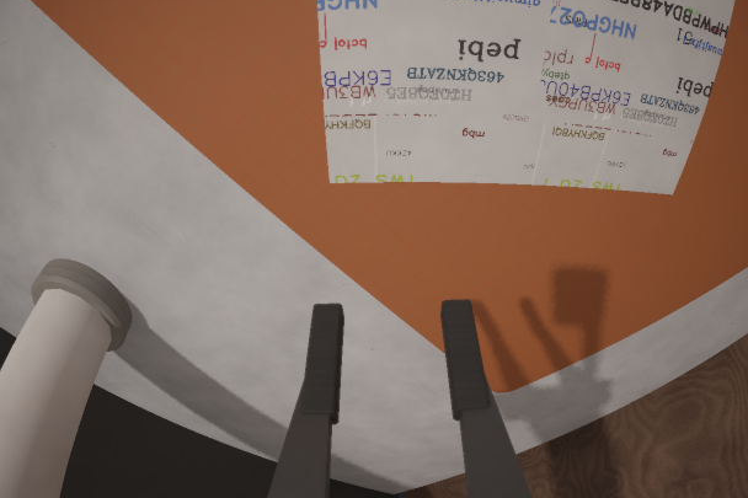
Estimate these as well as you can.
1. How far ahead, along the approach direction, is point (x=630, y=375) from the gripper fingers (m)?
0.110 metres
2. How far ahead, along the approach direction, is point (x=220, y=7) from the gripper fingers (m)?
0.114 metres
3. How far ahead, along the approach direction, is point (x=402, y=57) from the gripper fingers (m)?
0.113 metres
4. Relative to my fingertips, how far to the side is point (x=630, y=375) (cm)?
Right 25.2 centimetres
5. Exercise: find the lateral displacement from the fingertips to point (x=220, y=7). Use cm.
Left 7.1 centimetres
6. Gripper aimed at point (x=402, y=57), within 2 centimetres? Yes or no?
No
